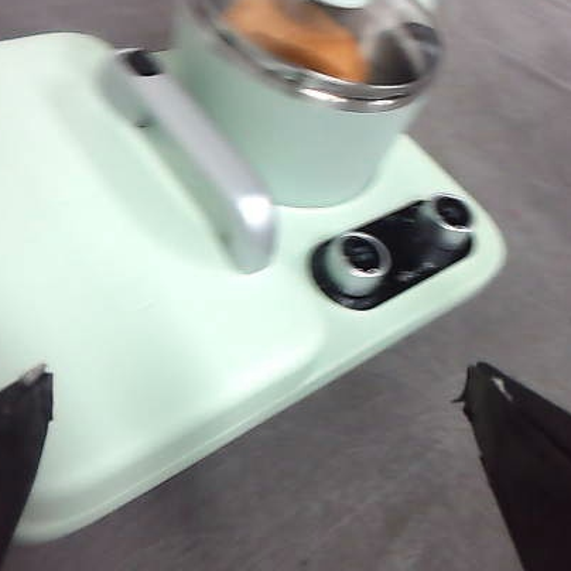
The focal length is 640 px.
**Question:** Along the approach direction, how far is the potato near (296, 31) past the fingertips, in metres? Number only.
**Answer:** 0.293

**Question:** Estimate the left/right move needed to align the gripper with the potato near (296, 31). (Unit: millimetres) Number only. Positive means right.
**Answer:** 20

